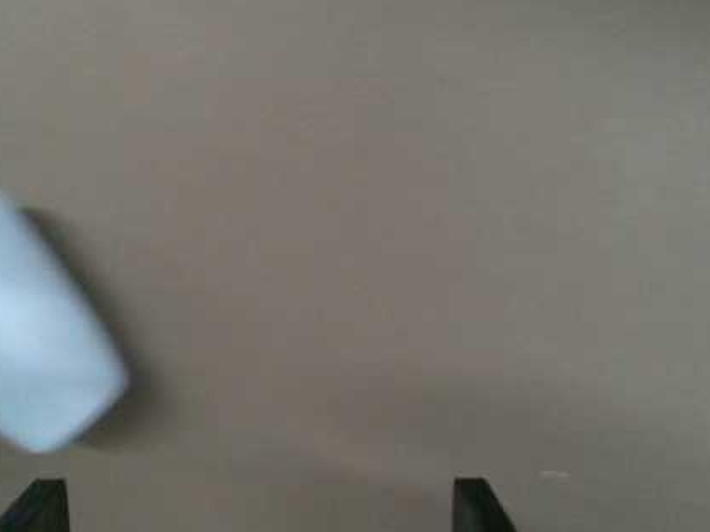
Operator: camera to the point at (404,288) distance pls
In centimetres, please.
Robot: around 34.0 cm
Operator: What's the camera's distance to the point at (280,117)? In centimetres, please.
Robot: around 32.1 cm
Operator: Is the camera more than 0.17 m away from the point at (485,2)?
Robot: yes
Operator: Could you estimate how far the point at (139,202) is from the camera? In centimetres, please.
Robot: around 31.9 cm
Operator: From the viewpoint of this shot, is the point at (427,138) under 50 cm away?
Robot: yes
